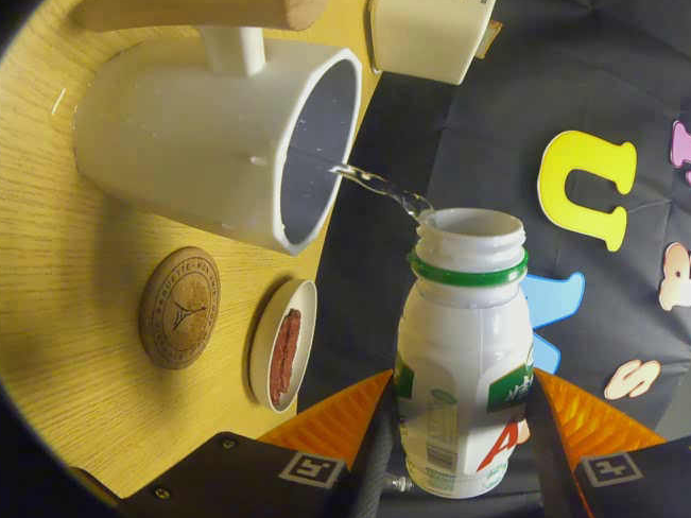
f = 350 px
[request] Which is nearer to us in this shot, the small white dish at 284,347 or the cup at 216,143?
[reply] the cup
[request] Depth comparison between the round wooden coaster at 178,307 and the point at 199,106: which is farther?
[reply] the round wooden coaster at 178,307
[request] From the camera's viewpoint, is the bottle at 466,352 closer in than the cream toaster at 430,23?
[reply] yes
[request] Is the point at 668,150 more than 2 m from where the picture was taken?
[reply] no
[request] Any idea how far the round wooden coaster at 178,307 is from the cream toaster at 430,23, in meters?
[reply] 0.487 m
